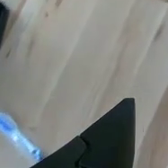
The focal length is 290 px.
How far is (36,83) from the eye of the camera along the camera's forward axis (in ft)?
1.349

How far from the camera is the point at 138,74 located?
386mm

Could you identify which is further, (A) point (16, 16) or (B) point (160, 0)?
(A) point (16, 16)

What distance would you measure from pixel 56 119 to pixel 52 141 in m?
0.028

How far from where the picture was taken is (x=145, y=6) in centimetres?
38.7

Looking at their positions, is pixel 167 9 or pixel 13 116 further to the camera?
pixel 13 116

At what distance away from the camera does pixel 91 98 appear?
1.302 feet

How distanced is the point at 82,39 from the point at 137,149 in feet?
0.541

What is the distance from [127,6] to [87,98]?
136 millimetres

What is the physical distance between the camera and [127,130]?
82 mm

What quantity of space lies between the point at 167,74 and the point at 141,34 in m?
0.064

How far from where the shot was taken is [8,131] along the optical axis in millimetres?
413

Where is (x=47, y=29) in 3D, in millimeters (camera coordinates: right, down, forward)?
(-48, -75, 411)

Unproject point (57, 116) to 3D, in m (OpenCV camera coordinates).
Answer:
(-0.033, 0.042, 0.405)

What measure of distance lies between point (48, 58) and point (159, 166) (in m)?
0.207

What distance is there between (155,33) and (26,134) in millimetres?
218

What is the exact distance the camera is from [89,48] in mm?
400

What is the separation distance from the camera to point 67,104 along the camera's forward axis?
402 mm

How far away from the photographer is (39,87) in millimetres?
410

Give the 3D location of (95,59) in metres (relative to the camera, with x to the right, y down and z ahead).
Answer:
(0.017, -0.033, 0.398)
